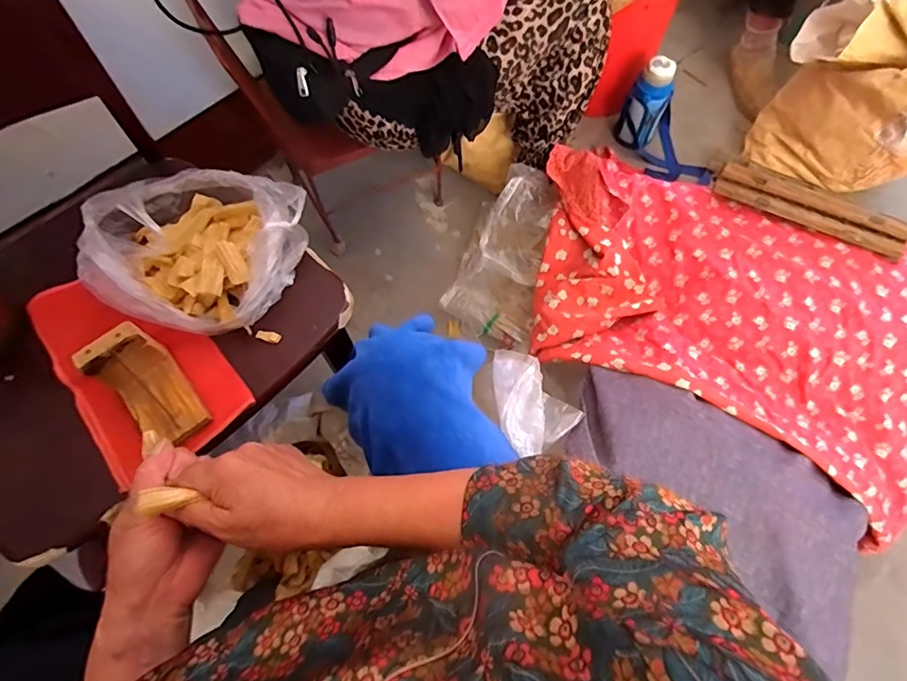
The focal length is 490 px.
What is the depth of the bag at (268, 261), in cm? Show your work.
Opposite edges: (76, 245), (308, 245)
Real size ≈ 27.5 cm
Apparent size = 308 − 76 = 232 px
Depth = focal length × real size ÷ apparent size = 490 × 27.5 ÷ 232 = 58.1 cm
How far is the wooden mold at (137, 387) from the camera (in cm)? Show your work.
Opposite edges: (101, 335), (192, 435)
Real size ≈ 13.9 cm
Apparent size = √((192 − 101)² + (435 − 335)²) = 135 px
Depth = focal length × real size ÷ apparent size = 490 × 13.9 ÷ 135 = 50.5 cm
